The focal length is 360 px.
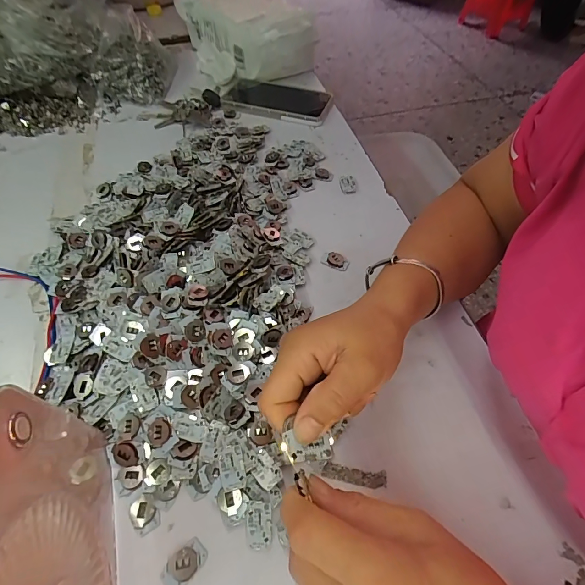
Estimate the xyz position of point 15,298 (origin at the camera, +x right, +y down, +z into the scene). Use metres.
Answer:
(-0.286, 0.006, 0.370)

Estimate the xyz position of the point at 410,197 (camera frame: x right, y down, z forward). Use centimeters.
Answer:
(24.9, -20.1, 75.4)

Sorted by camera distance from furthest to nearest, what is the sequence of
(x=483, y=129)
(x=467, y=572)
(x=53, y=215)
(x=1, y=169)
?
(x=483, y=129) > (x=1, y=169) > (x=53, y=215) > (x=467, y=572)

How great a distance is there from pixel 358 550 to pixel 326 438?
66 millimetres

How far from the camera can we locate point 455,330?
0.348m

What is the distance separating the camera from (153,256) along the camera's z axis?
0.364 meters

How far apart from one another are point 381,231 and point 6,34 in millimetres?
630

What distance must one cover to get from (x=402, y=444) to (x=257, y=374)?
5.22 inches

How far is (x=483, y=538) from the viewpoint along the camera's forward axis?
25.4 centimetres

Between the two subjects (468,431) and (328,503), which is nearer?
(328,503)

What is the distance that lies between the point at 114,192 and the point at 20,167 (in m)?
0.158

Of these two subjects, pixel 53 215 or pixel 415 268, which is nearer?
pixel 415 268

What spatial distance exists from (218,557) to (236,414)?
94 mm

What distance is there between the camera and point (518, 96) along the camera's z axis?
192.0 centimetres

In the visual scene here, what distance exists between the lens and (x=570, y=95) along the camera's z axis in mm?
236

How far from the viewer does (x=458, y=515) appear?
26.1 centimetres

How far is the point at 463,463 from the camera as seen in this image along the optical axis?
0.921ft

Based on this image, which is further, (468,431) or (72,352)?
(72,352)

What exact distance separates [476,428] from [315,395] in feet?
0.556

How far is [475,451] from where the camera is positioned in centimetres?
28.5

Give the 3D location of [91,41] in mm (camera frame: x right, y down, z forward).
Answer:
(-325, -404, 576)

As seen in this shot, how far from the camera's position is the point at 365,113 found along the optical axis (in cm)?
186.0

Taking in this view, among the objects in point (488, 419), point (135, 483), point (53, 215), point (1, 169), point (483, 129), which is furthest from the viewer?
point (483, 129)
